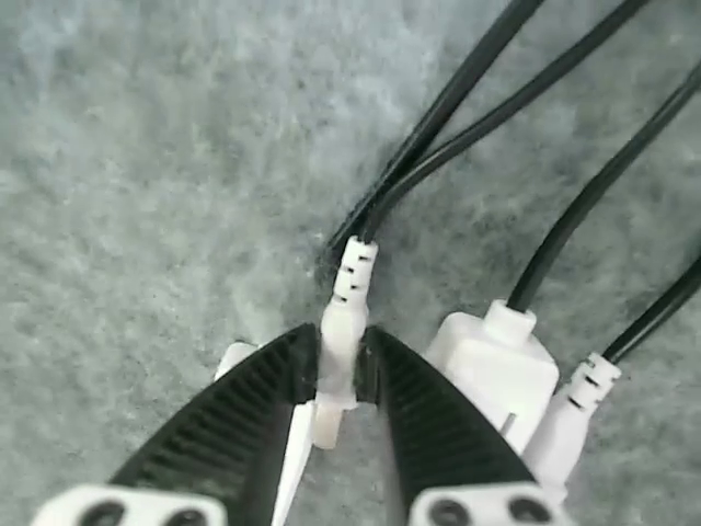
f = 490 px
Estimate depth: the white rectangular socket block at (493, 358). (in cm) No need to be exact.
12

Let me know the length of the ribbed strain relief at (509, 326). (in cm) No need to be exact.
1

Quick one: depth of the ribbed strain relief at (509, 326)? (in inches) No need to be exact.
5

